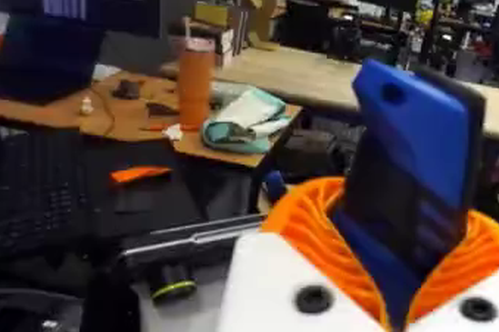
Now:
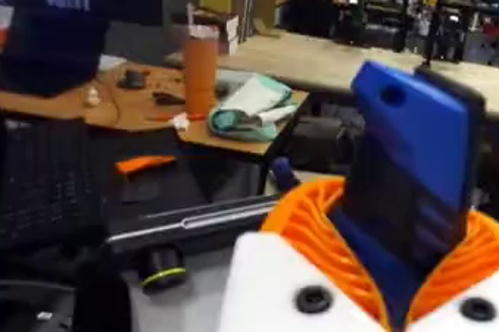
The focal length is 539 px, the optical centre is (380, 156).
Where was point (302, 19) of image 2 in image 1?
[296, 34]
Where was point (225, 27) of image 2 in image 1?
[221, 39]
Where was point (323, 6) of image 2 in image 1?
[317, 21]
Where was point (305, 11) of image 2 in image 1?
[299, 25]
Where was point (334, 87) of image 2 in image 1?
[328, 101]
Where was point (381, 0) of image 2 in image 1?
[376, 17]
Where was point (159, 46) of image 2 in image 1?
[154, 56]
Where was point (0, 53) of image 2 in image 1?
out of view
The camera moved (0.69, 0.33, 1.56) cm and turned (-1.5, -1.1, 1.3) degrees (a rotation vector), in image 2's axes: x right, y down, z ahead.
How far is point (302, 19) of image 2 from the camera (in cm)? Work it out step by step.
In image 1: (296, 34)
Lens distortion: small
Without the rotation = (296, 34) rotated by (1.5, 1.1, -1.3) degrees = (303, 21)
Disparity in y = 21 - 19 = 2 px, too small to triangulate
Depth by eye ≈ 372.9 cm
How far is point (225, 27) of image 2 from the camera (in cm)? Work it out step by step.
In image 1: (221, 39)
Lens distortion: small
Without the rotation = (221, 39) rotated by (1.5, 1.1, -1.3) degrees = (229, 28)
Disparity in x = 229 - 225 = 4 px, too small to triangulate
Depth by eye ≈ 231.3 cm
